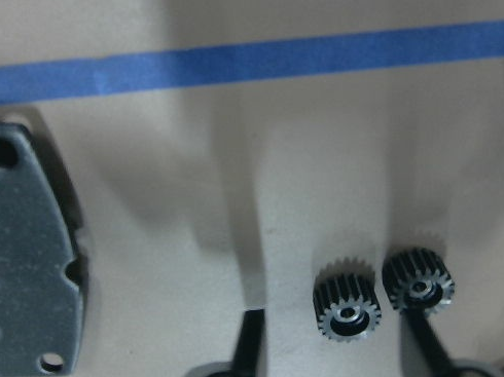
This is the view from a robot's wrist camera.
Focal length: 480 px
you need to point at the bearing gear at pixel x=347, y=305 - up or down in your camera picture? Up.
